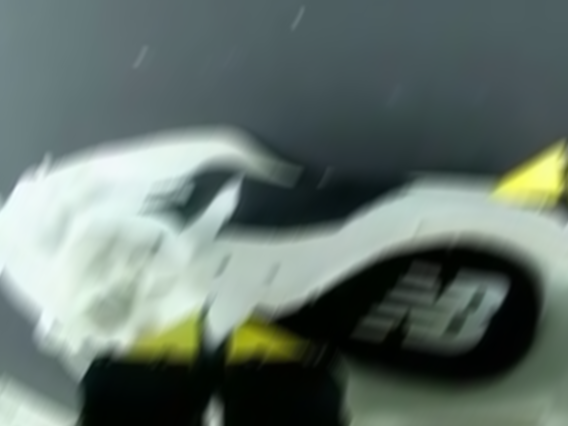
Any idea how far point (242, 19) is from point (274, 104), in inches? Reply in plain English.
About 2.0 in.
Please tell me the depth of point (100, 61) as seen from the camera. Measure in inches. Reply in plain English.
8.3 in.
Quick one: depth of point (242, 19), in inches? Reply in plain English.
Its depth is about 7.6 in.
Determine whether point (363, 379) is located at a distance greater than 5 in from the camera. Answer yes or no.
Yes.
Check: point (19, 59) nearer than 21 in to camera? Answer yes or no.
Yes.
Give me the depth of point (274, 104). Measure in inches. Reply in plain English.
The depth is 7.7 in.
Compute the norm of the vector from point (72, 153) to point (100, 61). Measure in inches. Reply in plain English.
About 2.4 in apart.
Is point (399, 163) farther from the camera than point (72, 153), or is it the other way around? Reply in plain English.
Point (72, 153) is the farther one.
